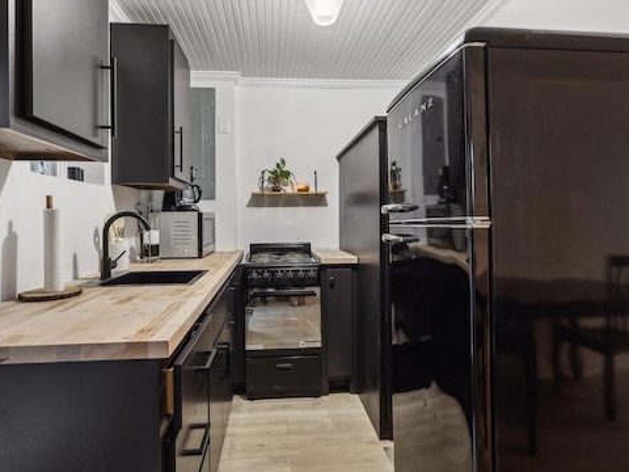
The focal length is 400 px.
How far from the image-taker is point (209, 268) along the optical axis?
2203 mm

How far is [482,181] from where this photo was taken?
1090 millimetres

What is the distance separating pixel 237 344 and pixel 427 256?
184 cm

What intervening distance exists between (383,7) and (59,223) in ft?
6.90

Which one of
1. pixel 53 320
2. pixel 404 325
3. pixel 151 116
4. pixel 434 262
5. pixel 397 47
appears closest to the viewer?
pixel 53 320

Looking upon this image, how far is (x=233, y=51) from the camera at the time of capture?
2.97 metres

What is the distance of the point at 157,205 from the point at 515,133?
8.32ft

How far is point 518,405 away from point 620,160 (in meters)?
0.73

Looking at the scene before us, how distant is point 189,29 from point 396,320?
224cm

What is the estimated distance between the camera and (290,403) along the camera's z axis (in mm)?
2769

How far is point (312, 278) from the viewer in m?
2.80

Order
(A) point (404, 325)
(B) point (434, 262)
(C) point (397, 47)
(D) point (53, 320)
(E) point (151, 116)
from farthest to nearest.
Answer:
(C) point (397, 47) > (E) point (151, 116) > (A) point (404, 325) > (B) point (434, 262) > (D) point (53, 320)

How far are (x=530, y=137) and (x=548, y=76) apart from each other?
172mm

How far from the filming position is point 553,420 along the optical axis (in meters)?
1.15

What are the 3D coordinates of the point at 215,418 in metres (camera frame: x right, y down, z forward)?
(-0.41, 0.75, 1.67)

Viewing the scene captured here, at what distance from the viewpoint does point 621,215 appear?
115 centimetres

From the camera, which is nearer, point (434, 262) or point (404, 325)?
point (434, 262)

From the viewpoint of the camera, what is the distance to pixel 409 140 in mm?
1465

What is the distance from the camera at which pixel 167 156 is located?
2.08 m

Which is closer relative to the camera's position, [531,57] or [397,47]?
[531,57]

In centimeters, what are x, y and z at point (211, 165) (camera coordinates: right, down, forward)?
(-87, -59, 336)

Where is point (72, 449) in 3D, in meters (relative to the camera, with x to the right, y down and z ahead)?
(-0.52, 0.46, 0.85)

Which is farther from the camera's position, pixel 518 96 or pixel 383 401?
pixel 383 401
